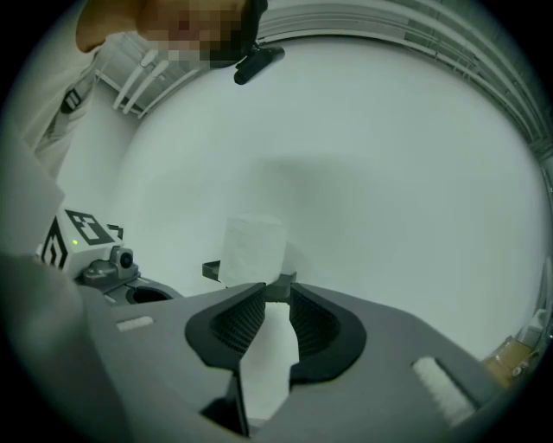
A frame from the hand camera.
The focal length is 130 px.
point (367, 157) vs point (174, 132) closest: point (367, 157)
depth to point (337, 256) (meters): 0.24
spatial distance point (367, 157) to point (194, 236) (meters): 0.50
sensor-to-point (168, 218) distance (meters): 0.40
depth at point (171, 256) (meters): 0.37
